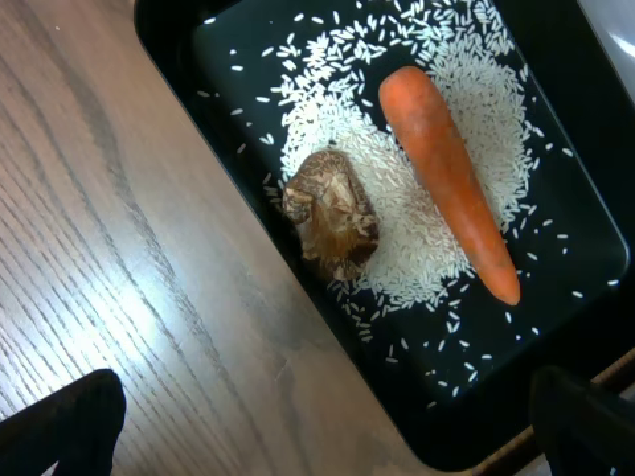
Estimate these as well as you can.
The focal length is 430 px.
Operator: right or left: the black tray at [607, 197] position relative to gripper in the photo?
Robot: Right.
Operator: When the black tray at [607, 197] is moved to the carrot, does it go right or left in the photo?
Robot: Left.
Operator: With the black tray at [607, 197] as the fixed target, is the carrot moved down or up in the image?
Robot: Down.
